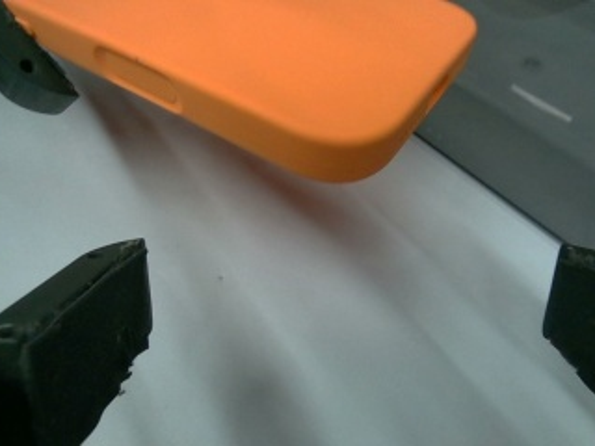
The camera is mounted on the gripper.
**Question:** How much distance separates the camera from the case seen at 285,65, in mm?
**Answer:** 80 mm

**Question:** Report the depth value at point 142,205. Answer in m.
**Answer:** 0.155 m

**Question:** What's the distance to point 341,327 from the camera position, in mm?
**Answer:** 125 mm

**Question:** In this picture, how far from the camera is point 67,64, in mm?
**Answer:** 209 mm

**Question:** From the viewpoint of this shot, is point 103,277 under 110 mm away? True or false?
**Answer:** true

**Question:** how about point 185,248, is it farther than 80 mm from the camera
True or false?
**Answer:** true

